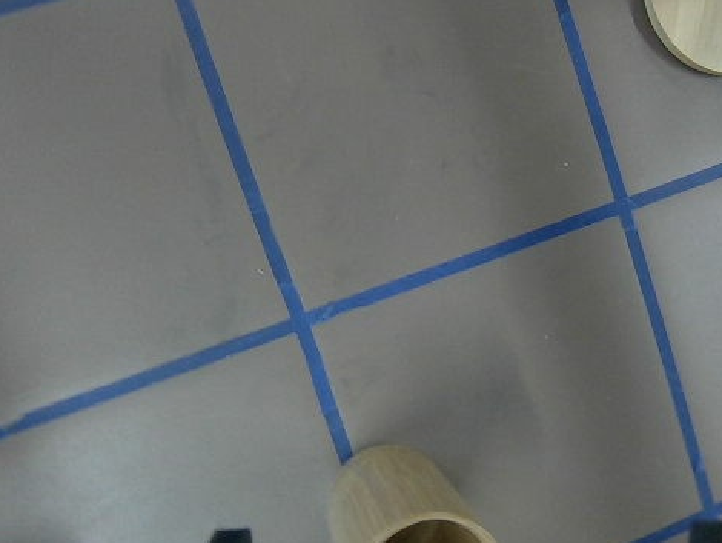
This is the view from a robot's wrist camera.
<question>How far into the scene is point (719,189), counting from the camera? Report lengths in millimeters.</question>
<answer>Roughly 497 mm</answer>
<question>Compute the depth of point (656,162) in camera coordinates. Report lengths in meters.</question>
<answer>Roughly 0.490 m</answer>
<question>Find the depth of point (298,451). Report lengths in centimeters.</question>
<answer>Roughly 46.9 cm</answer>
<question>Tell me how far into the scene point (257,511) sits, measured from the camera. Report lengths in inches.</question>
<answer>Roughly 18.4 in</answer>
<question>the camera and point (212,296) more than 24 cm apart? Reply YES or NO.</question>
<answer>YES</answer>
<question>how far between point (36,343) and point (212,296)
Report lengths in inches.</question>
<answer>Roughly 4.2 in</answer>
